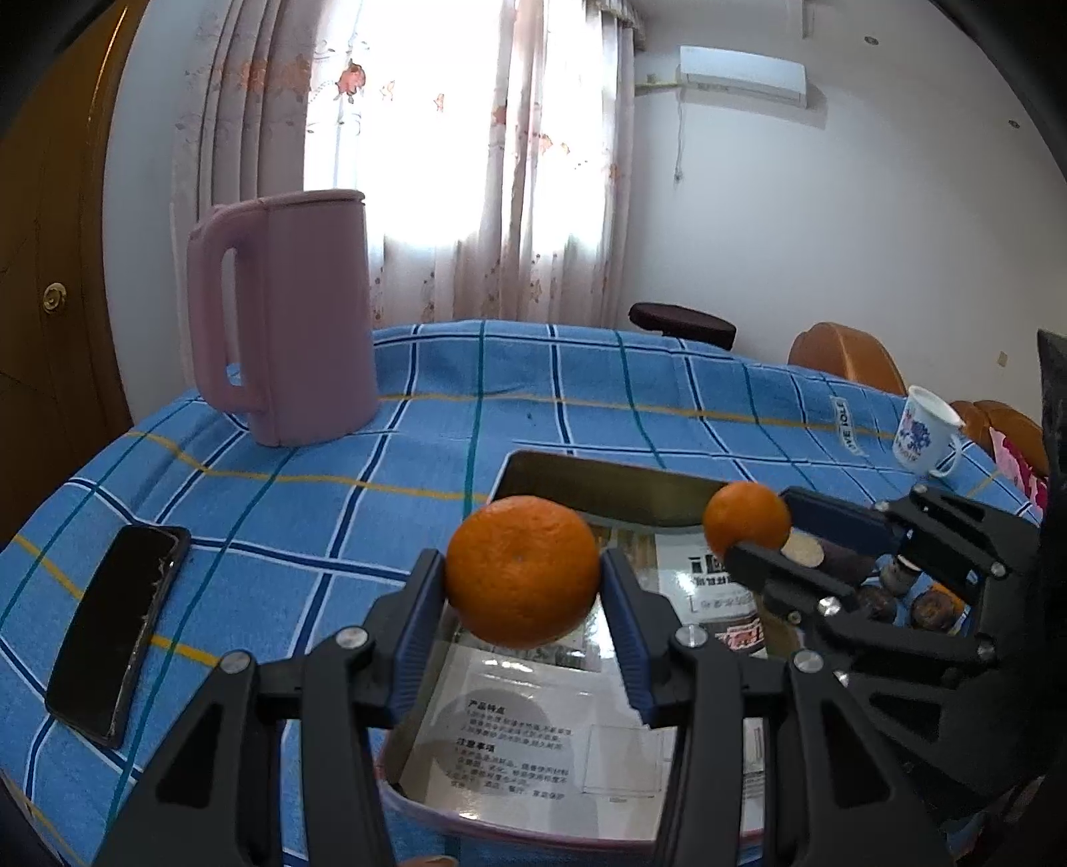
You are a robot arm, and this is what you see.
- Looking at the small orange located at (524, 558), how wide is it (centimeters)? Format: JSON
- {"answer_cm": 4.3}
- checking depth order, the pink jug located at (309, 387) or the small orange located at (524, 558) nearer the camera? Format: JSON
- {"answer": "small orange"}
